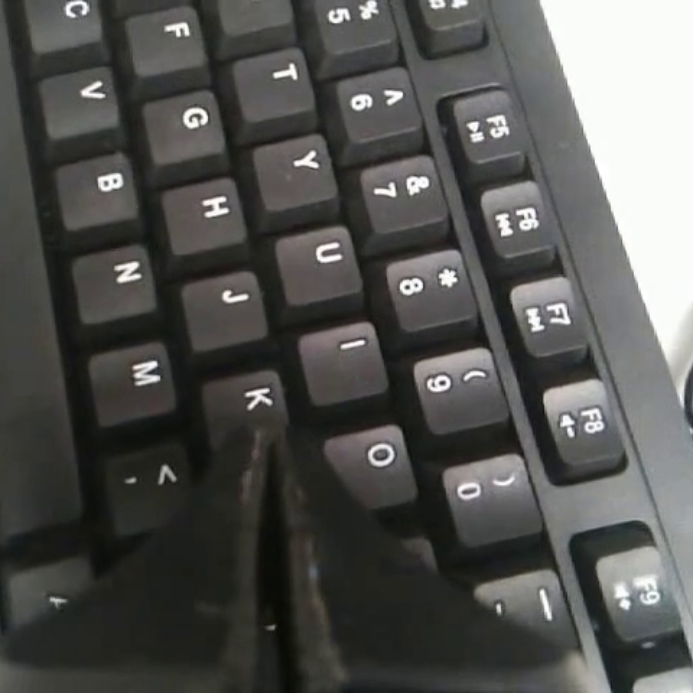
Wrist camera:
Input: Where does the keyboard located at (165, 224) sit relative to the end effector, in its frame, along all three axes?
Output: Shift 2.0 cm left, 4.2 cm up and 3.4 cm forward.
